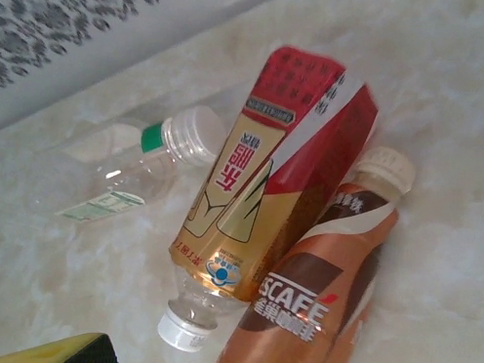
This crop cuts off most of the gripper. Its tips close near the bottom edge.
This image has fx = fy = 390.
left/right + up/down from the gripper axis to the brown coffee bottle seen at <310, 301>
4 mm right, 44 mm down
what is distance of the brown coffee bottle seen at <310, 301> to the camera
approximately 178 mm
